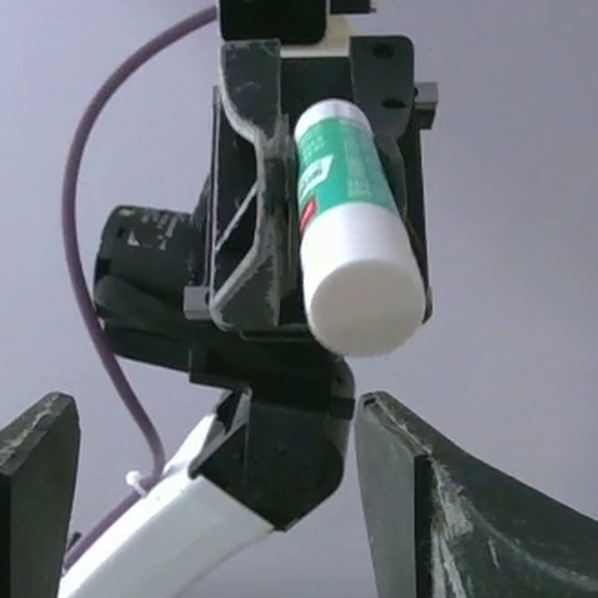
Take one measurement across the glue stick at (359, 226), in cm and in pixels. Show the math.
Actual size ≈ 1.9 cm
Endpoints: (301, 233), (402, 222)
Size in the image = √((402 − 301)² + (233 − 222)²) = 102 px
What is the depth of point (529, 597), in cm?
7.2
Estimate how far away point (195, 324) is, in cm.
35.3
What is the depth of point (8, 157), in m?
0.794
